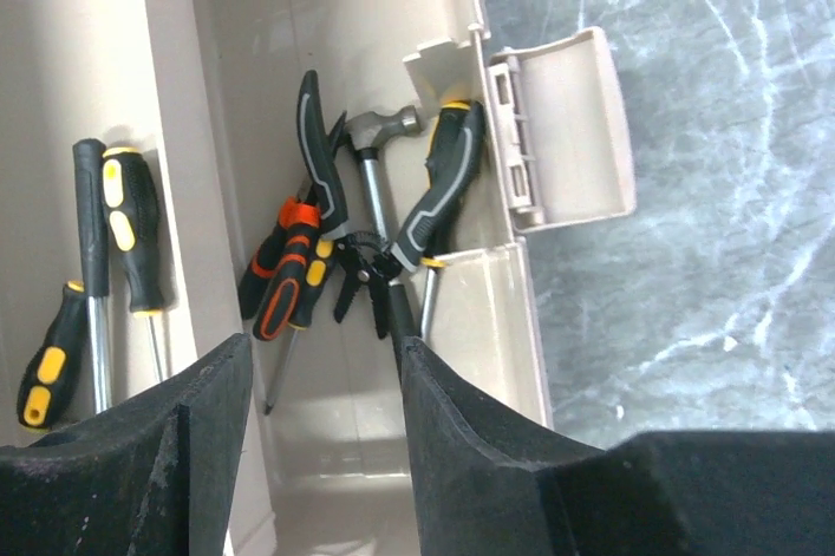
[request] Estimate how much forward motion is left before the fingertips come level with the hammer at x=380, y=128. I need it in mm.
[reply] 216 mm
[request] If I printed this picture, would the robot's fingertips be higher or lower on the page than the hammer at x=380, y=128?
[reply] lower
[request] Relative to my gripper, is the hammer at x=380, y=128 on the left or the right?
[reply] right
